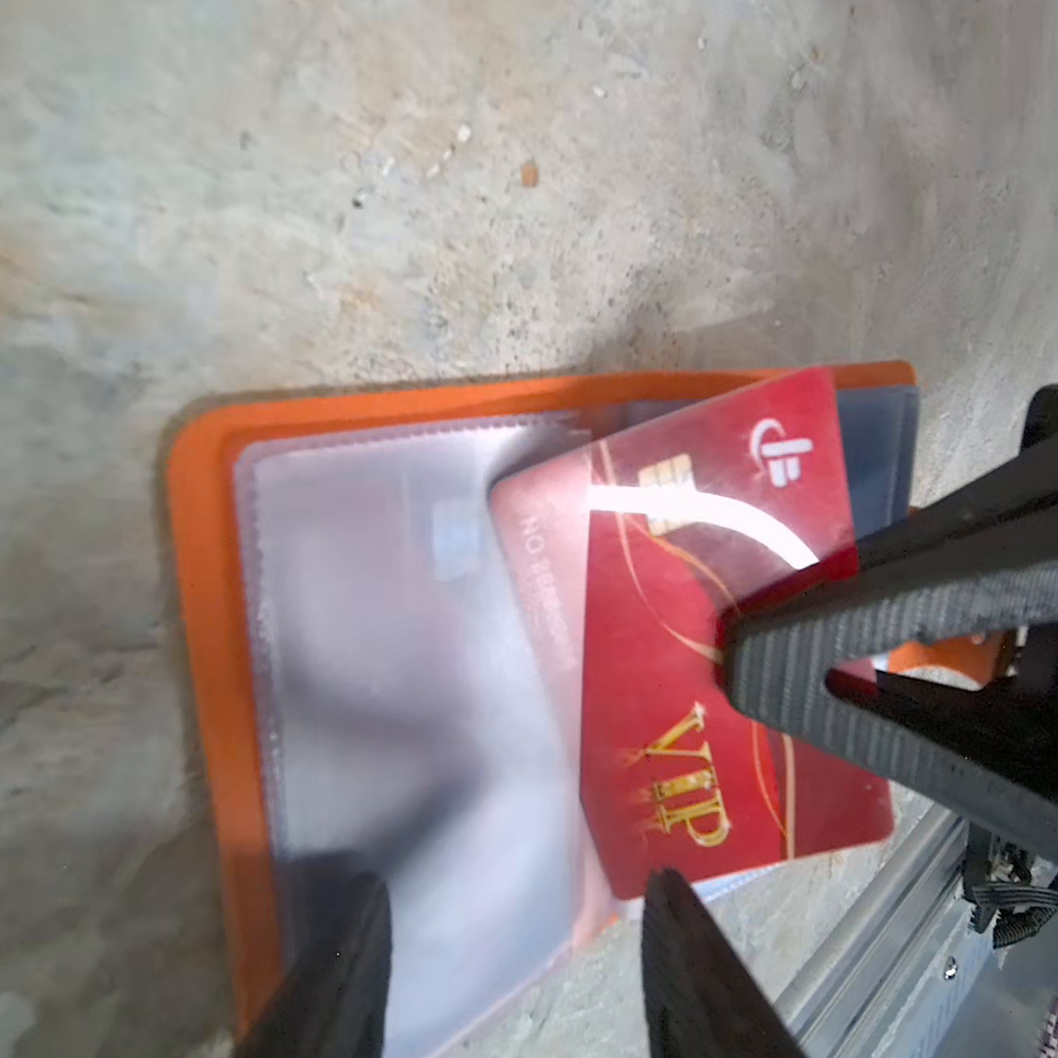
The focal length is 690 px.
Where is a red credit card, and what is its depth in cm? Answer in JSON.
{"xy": [695, 513], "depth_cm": 11.0}
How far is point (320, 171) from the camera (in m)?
0.08
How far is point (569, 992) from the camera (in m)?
0.14
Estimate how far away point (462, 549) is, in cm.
9.9
